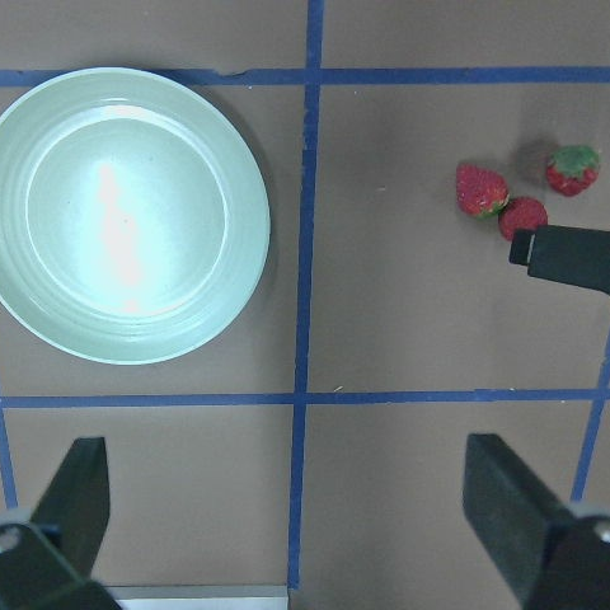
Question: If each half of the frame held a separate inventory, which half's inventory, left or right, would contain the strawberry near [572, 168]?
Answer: right

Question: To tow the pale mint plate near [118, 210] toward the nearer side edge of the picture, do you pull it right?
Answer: no

